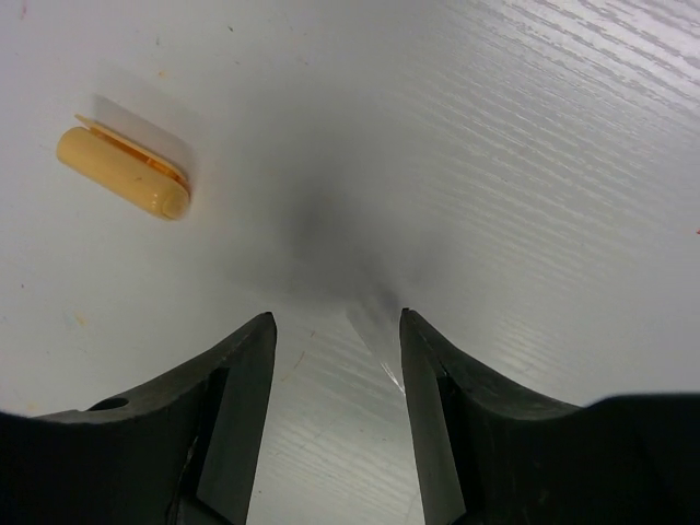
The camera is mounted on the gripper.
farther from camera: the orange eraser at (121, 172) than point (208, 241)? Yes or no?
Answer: no
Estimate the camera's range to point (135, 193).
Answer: 0.145 m
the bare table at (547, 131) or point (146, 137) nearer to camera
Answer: the bare table at (547, 131)
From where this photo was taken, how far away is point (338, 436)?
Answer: 0.194 m
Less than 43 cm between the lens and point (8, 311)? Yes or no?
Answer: yes
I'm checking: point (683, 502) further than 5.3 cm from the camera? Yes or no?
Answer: no
